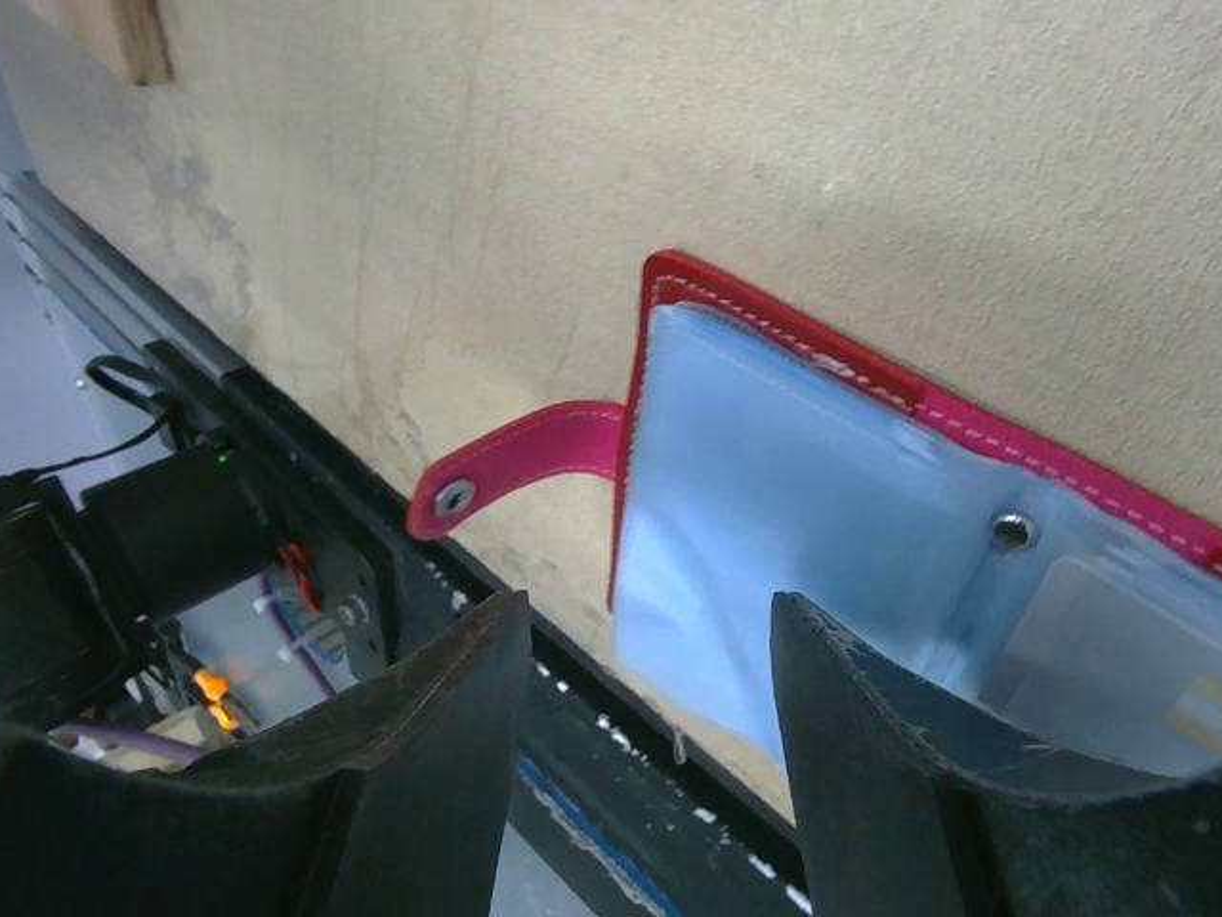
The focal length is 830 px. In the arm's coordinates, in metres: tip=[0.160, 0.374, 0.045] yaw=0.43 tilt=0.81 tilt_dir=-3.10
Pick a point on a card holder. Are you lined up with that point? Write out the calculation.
Card holder: pixel (823, 482)
Going straight down, the gripper lands at: (737, 555)
Error right in the picture: about 0.018 m
Error up in the picture: about 0.024 m
Picture right, in the arm's axes = (cos(yaw), sin(yaw)) = (cos(0.43), sin(0.43)) = (0.909, 0.417)
Picture up, in the arm's axes = (-sin(yaw), cos(yaw)) = (-0.417, 0.909)
Move = error right * picture right + error up * picture up = 0.018 * (0.909, 0.417) + 0.024 * (-0.417, 0.909) = (0.006, 0.029) m
Goal = tip + move = (0.160, 0.374) + (0.006, 0.029) = (0.166, 0.403) m
Length of the move = sqrt(0.006^2 + 0.029^2) = 0.030 m
Lined up (within 0.02 m)? 0.030 >= 0.02, so no
